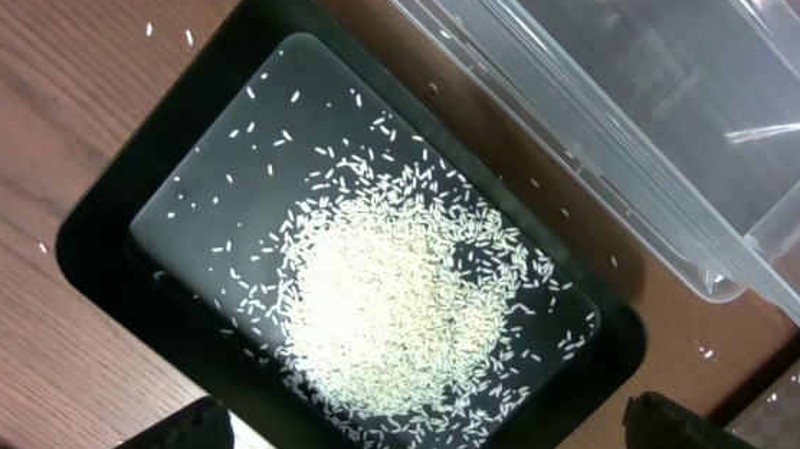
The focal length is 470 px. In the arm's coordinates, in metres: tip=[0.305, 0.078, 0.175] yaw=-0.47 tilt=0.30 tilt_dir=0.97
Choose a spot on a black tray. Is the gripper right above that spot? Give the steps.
Black tray: at (144, 301)
Going straight down, the gripper lands at: (410, 263)
Offset right in the image ~ -0.152 m
Offset up in the image ~ -0.022 m
Image right, in the arm's axes = (cos(yaw), sin(yaw)) = (cos(-0.47), sin(-0.47)) = (0.892, -0.453)
Image up, in the arm's axes = (-sin(yaw), cos(yaw)) = (0.453, 0.892)
Move = offset right * image right + offset up * image up = -0.152 * (0.892, -0.453) + (-0.022) * (0.453, 0.892) = (-0.146, 0.049) m
New position = tip + move = (0.305, 0.078) + (-0.146, 0.049) = (0.159, 0.127) m
Distance to move = sqrt((-0.146)**2 + 0.049**2) = 0.154 m
Lined up (within 0.02 m)? 0.154 >= 0.02, so no
